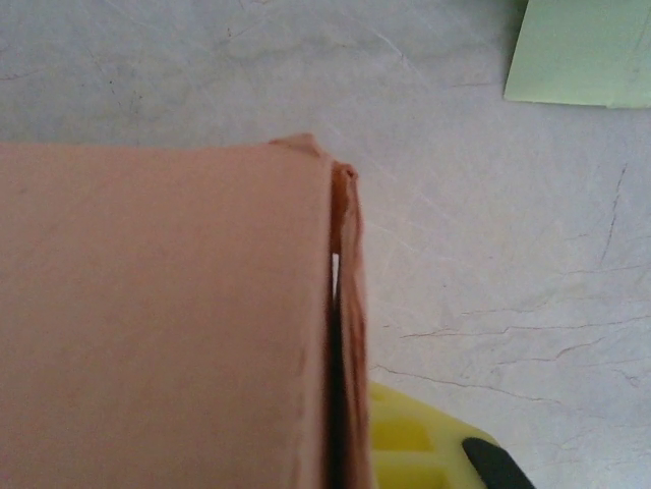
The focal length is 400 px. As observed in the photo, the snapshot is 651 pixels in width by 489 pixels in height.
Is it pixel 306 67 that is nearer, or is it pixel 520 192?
pixel 306 67

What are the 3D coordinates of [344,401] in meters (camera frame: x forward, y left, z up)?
(0.075, -0.004, -0.029)

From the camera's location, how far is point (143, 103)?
0.396 feet

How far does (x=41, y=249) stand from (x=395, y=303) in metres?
0.118

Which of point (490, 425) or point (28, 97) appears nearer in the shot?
point (28, 97)

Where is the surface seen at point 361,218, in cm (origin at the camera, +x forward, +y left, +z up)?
(14.4, -1.5, 1.0)

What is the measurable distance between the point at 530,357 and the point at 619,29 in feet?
0.440

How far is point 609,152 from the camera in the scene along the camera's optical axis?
0.167m

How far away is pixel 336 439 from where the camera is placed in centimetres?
6.5

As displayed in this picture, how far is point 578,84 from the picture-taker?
0.488ft

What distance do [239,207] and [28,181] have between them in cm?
6.1

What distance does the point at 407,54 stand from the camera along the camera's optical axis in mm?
137

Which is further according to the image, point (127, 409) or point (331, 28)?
point (331, 28)

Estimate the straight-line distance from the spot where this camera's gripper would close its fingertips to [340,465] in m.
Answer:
0.034

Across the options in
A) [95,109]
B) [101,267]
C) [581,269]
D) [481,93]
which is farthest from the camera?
[581,269]

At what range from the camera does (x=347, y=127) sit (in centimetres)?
13.8

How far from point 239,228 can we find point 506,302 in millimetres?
123

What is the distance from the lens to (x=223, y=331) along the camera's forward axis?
8.8 centimetres

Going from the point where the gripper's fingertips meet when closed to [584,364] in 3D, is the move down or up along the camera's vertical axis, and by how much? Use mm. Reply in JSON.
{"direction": "down", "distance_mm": 22}

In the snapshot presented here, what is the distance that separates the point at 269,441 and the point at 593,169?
0.172 metres

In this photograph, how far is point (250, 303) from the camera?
9.4 cm

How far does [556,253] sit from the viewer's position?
0.565 feet

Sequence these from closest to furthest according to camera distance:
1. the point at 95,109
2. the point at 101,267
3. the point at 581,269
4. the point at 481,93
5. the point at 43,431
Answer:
the point at 43,431, the point at 101,267, the point at 95,109, the point at 481,93, the point at 581,269

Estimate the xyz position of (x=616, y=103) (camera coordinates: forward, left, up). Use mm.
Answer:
(156, -116, 56)

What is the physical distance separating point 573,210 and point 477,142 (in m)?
0.057

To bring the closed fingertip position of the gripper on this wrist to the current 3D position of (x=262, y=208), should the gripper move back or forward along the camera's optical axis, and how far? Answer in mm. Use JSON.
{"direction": "forward", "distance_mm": 22}

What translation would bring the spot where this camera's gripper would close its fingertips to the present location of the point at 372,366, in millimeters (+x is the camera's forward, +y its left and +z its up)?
(69, -20, -14)
